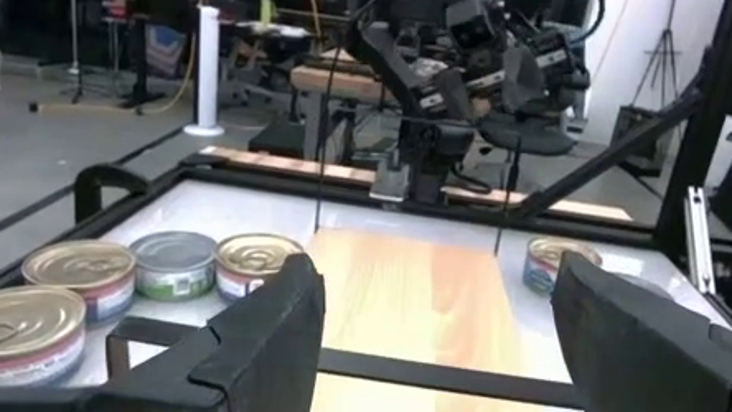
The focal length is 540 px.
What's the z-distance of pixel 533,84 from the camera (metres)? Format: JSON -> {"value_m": 0.575}
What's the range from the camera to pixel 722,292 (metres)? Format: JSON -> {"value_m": 0.803}
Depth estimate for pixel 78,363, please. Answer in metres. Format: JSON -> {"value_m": 0.424}
